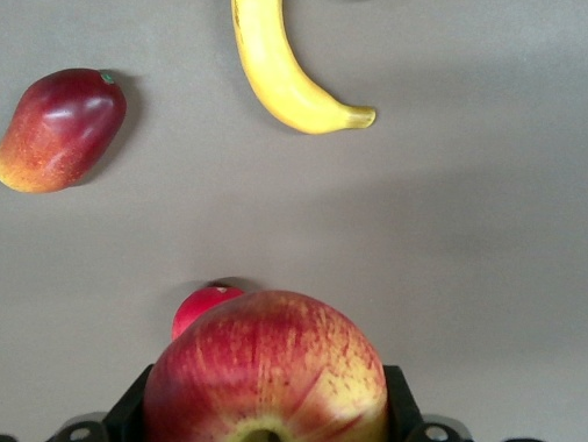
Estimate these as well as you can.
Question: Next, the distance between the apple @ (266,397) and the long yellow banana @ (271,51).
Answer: 26.7 cm

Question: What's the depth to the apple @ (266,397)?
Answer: 11.7 cm

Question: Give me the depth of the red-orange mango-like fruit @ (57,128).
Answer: 32.4 cm

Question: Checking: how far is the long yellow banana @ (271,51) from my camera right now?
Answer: 32.2 cm

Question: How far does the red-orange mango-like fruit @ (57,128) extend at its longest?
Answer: 10.8 cm

